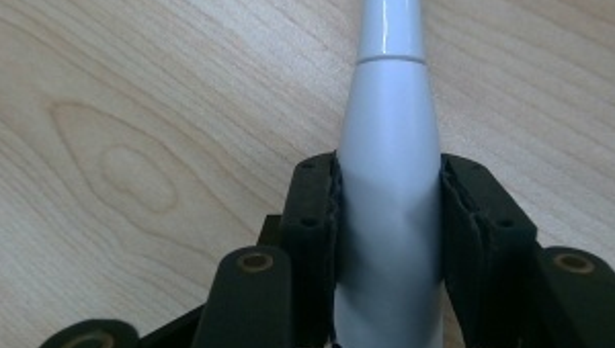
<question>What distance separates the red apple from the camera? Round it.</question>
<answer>I don't see the red apple anywhere in the frame.</answer>
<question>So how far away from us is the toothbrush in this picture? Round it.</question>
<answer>Roughly 0.09 meters.</answer>
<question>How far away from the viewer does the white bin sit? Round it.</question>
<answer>I can't tell, because I don't see any white bin.</answer>
